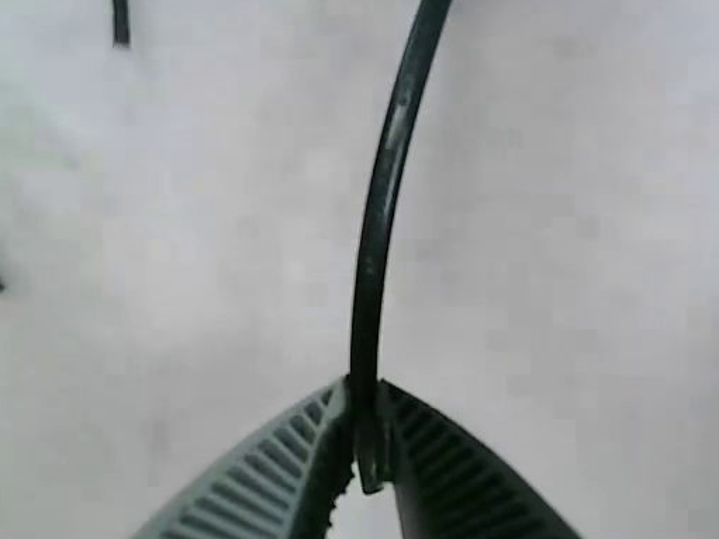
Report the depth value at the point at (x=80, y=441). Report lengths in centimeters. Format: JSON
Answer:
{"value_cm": 21.3}
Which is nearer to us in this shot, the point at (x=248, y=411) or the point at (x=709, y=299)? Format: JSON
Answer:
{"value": "point at (x=709, y=299)"}
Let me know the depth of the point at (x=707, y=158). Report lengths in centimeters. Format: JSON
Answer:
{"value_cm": 16.1}
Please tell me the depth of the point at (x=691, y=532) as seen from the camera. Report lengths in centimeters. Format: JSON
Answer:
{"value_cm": 19.2}
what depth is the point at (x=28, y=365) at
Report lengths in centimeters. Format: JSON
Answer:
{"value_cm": 20.7}
